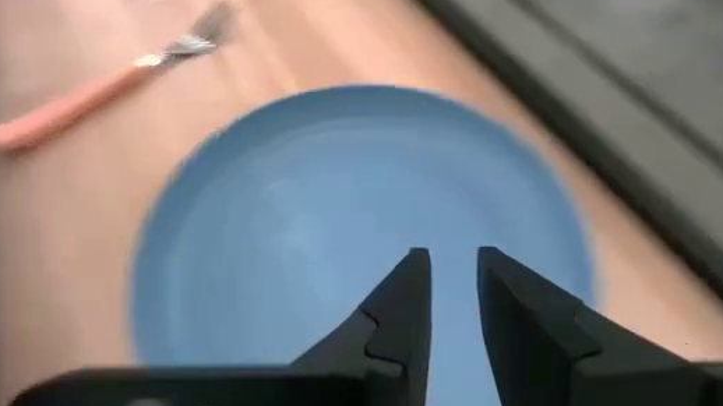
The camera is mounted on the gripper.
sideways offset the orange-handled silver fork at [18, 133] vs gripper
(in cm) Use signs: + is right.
-27.1
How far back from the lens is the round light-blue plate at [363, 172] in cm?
29.2
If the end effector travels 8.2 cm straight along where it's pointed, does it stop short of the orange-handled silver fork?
yes
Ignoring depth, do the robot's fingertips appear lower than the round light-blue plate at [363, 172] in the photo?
yes
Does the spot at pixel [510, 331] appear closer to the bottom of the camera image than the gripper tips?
yes
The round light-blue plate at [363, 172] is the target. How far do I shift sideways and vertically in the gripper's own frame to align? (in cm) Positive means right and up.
-4.5, -3.3
